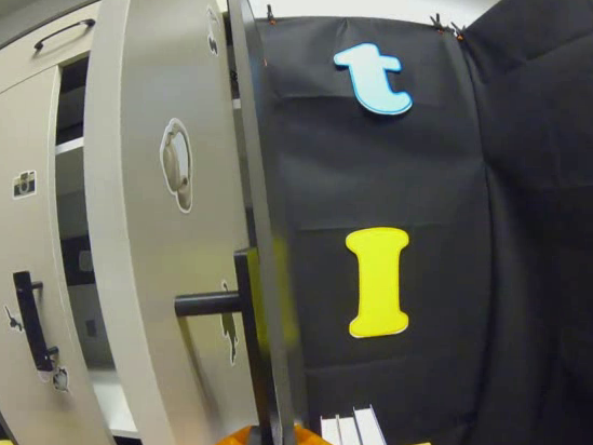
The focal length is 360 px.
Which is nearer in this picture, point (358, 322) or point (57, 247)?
point (57, 247)

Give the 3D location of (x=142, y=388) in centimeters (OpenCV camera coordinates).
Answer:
(-5.4, 6.4, 9.8)

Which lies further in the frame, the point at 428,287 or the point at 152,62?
the point at 428,287

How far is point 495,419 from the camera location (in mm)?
770

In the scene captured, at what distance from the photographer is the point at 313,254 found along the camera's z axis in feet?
2.834

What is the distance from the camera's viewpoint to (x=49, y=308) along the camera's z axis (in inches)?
13.77

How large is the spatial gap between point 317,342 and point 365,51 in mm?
972

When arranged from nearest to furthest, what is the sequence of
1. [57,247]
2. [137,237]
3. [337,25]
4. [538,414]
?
[137,237]
[57,247]
[538,414]
[337,25]

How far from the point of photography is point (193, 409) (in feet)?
0.403

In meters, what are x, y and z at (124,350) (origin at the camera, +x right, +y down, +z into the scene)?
(-0.058, 0.048, 0.099)

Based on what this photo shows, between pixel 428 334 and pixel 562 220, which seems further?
pixel 428 334

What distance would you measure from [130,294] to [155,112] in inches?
3.49

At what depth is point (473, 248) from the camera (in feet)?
2.916

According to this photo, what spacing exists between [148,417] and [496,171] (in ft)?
3.400

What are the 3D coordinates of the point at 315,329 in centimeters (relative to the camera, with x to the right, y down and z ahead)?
(5.3, 31.1, 84.8)

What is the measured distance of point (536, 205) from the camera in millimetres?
744

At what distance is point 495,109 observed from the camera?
847 millimetres

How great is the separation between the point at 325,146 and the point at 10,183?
0.730m

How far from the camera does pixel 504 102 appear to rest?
0.807m

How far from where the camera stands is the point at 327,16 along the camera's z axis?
3.053ft

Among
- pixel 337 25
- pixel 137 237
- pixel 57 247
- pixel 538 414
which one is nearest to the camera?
pixel 137 237

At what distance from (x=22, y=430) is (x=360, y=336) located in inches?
32.81

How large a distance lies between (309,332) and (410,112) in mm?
747
